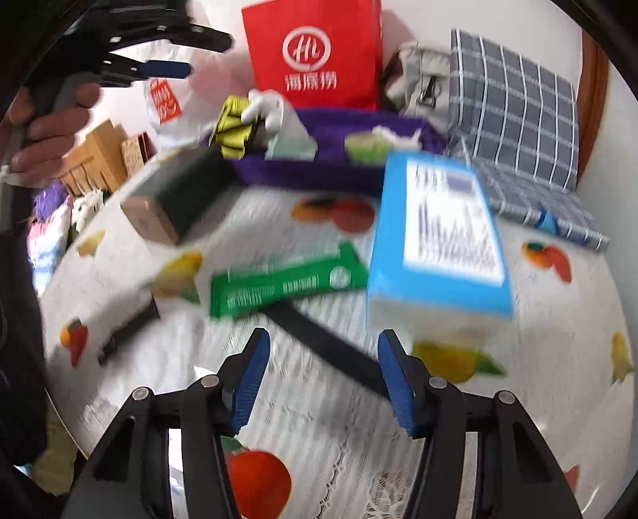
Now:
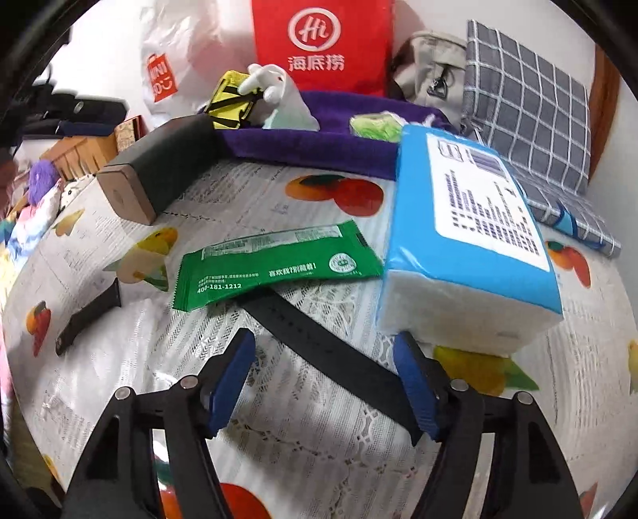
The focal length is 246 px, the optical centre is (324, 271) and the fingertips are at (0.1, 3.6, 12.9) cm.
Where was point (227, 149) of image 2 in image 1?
[236, 176]
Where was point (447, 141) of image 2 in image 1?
[426, 166]
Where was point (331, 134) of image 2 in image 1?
[326, 163]
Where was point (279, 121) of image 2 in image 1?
[280, 148]
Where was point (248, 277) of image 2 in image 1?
[266, 291]
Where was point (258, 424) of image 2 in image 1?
[279, 401]
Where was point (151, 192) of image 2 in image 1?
[174, 219]
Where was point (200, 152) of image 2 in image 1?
[213, 180]
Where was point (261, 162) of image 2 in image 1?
[267, 185]
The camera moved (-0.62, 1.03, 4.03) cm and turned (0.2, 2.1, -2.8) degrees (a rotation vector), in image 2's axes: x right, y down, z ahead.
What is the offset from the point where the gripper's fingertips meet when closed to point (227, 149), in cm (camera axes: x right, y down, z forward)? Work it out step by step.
Same point in image 1: (236, 176)
Lens distortion: too large to triangulate
Depth ≈ 23.1 cm
Right of the camera ≈ -10.6 cm
Down from the camera ≈ -13.4 cm
Offset = (right, down, depth) - fingertips = (-10.6, -13.4, 23.1) - (0.1, 3.6, 12.9) = (-10.7, -17.0, 10.2) cm
Between the fingers? no
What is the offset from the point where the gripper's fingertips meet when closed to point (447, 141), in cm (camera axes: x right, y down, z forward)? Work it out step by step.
Same point in image 1: (426, 166)
Lens distortion: too large to triangulate
Depth ≈ 14.3 cm
Right of the camera ≈ 8.8 cm
Down from the camera ≈ -9.3 cm
Offset = (right, down, depth) - fingertips = (8.8, -9.3, 14.3) - (0.1, 3.6, 12.9) = (8.7, -12.9, 1.4) cm
Between the fingers? no
